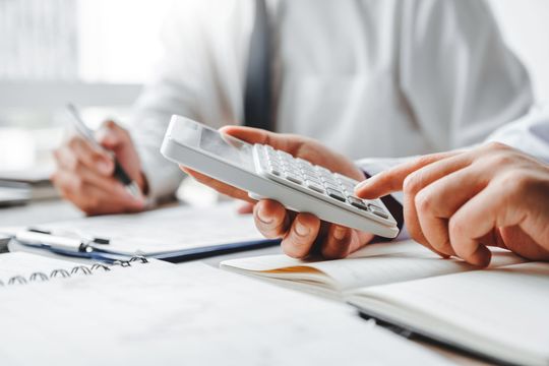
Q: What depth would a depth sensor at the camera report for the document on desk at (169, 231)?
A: Roughly 75 centimetres.
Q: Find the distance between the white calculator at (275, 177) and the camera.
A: It's 60 centimetres away.
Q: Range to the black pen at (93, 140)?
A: I'd estimate 89 centimetres.
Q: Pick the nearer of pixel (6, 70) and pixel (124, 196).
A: pixel (124, 196)
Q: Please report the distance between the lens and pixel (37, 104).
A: That's 128 centimetres.
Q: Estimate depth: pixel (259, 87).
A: 118 centimetres, roughly.
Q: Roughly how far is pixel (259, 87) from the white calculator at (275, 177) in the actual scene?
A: Roughly 60 centimetres.
